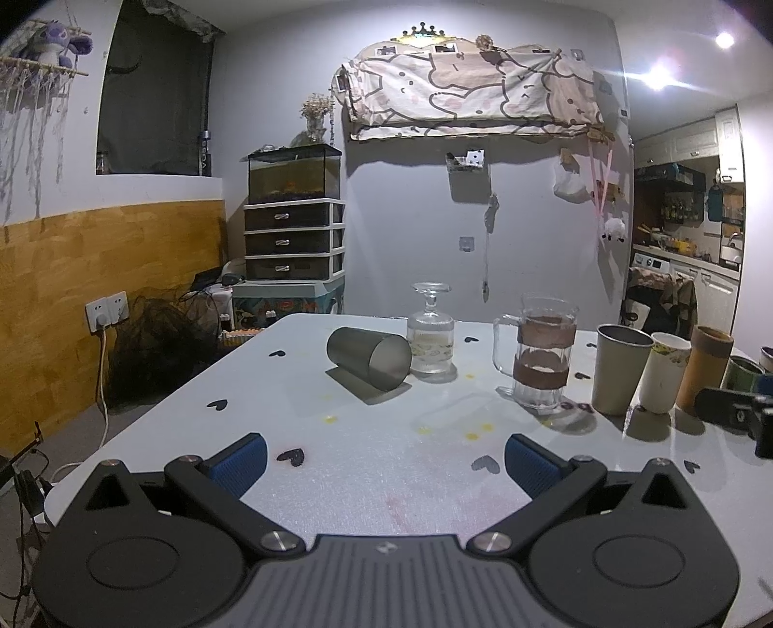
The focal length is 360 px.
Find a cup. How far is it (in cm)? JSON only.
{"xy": [369, 357], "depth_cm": 44.1}
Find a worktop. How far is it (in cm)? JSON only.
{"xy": [377, 483], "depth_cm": 30.8}
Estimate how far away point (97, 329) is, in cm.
78.9
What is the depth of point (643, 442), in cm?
33.7
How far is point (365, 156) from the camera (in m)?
1.212
